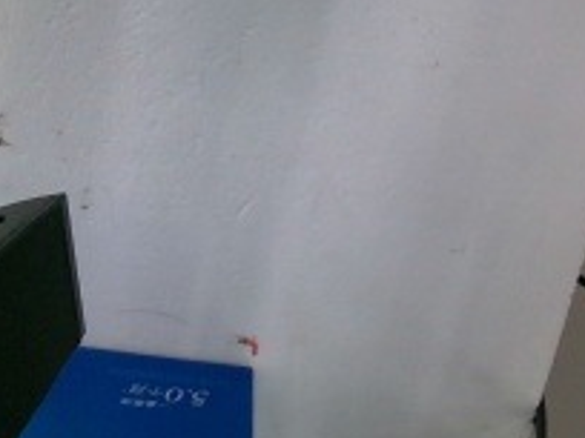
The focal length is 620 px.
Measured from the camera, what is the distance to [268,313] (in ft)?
0.913

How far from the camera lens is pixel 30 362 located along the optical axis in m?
0.085

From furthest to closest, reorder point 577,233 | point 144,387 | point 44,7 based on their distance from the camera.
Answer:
point 577,233 > point 144,387 > point 44,7

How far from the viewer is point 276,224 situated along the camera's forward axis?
266mm

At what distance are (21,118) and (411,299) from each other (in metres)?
0.180

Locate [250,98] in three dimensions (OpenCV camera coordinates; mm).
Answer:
(-16, -48, 249)

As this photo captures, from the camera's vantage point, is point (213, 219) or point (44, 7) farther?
point (213, 219)

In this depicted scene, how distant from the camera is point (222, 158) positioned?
0.838ft

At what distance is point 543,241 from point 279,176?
0.123m

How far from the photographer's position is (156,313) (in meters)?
0.274

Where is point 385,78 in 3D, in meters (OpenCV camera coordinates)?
(0.038, -0.057, 0.250)

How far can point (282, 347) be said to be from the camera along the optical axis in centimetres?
28.4

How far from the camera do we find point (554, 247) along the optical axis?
278 millimetres

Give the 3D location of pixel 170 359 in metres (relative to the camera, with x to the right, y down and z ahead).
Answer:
(-0.053, 0.062, 0.278)

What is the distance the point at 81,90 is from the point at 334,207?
0.365 ft

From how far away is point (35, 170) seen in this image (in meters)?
0.252

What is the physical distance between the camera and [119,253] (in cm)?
26.5

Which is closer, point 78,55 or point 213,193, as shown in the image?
point 78,55

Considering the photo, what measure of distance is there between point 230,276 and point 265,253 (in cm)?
1.8

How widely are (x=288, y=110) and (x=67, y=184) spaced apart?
9.4 centimetres

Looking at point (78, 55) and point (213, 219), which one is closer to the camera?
point (78, 55)

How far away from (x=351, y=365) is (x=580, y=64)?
0.543 feet

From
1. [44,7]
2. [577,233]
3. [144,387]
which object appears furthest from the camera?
[577,233]
